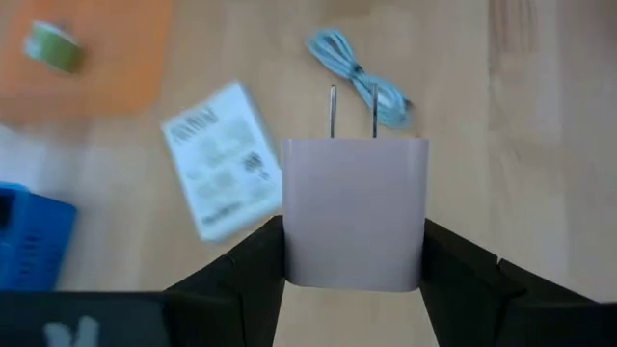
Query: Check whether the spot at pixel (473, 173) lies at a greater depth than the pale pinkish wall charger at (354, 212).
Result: yes
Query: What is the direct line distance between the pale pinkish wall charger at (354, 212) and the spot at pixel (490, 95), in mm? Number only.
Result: 202
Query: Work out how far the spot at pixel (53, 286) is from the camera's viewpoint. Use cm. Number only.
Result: 28.9
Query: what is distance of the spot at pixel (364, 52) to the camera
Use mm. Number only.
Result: 265
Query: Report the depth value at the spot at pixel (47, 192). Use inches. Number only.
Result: 12.5
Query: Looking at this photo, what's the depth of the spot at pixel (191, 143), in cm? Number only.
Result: 27.1
